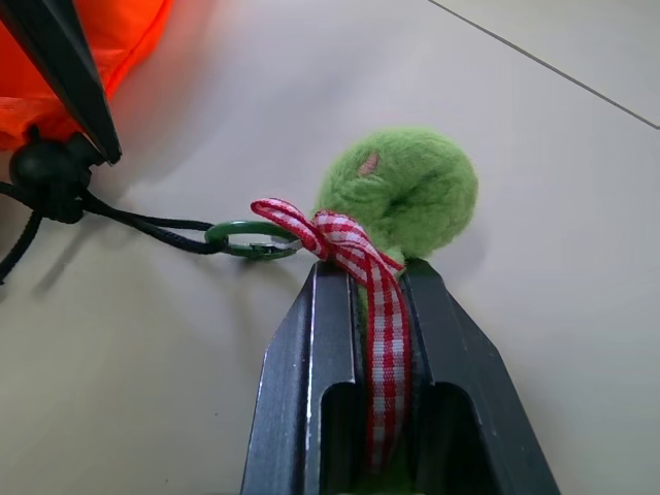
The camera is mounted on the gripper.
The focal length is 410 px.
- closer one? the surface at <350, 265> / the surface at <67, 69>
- Pretty sure it's the surface at <350, 265>.
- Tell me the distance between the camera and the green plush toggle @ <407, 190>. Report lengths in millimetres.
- The depth is 89 mm.
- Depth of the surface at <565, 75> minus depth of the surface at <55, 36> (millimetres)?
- The surface at <565, 75> is farther by 68 mm.
